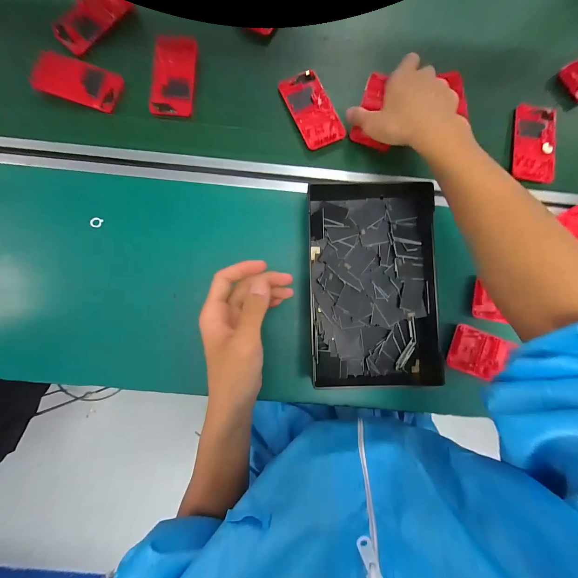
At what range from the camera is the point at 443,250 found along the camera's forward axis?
37.6 centimetres

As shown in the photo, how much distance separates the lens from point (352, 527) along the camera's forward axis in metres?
0.222

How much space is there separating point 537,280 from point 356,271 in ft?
0.576

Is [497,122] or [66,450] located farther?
[66,450]

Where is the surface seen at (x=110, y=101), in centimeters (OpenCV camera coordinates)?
(-26.8, -28.2, 39.8)

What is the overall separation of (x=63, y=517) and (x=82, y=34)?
1725mm

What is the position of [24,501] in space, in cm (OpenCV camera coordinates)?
(-105.1, 84.6, 105.5)

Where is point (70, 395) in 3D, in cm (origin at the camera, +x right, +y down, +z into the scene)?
(-89.8, 43.8, 109.1)

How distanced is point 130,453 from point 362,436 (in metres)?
1.607

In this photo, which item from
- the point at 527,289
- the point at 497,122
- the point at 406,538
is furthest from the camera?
the point at 497,122

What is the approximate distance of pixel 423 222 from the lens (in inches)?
14.05

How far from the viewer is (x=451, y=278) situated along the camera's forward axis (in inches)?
14.91

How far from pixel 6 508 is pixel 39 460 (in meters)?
0.161

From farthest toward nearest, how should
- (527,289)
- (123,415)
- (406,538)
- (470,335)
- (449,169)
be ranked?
(123,415) > (470,335) > (449,169) > (527,289) > (406,538)

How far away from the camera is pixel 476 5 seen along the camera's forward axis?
724 mm

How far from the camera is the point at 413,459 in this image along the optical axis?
250 mm

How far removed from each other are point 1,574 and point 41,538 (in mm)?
122

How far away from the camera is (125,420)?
4.567 ft

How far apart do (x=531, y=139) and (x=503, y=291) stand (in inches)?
11.81

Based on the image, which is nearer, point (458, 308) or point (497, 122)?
point (458, 308)

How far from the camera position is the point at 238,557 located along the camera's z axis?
22.0 cm

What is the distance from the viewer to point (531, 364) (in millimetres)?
203
